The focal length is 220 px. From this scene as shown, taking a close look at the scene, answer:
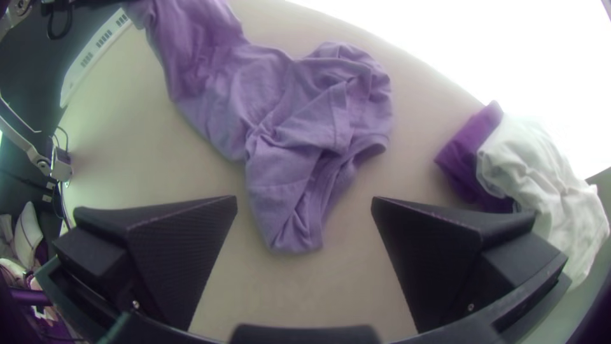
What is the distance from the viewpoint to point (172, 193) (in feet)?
0.916

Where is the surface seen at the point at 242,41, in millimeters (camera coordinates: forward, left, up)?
(334, 110, 180)

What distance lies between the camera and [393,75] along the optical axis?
330mm

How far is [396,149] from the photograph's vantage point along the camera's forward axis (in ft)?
0.941

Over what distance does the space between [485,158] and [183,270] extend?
0.264 meters

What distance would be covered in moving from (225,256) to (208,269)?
207mm

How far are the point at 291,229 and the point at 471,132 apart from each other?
0.271 m

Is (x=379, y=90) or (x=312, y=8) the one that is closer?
(x=379, y=90)

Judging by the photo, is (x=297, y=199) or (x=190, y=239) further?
(x=297, y=199)

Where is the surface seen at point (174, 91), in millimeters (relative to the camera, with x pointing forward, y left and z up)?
(295, 209, 87)

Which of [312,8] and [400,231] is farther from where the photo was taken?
[312,8]

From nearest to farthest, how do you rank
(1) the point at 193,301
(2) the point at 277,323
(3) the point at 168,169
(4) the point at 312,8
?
(1) the point at 193,301 → (2) the point at 277,323 → (3) the point at 168,169 → (4) the point at 312,8

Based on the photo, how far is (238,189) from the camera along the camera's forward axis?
0.915ft

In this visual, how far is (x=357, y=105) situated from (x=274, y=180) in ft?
0.470

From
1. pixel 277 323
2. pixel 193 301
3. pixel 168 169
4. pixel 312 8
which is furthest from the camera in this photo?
pixel 312 8

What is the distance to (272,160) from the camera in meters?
0.242

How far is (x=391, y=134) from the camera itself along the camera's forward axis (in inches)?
11.59

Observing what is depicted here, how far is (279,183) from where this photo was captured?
23.6 centimetres

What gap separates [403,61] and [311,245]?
0.330 meters

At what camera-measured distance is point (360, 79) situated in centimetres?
28.6

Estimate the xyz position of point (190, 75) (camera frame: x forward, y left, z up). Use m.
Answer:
(0.299, 0.183, 0.112)

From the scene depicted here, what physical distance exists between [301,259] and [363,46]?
13.98 inches

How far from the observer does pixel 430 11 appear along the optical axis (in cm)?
39.1
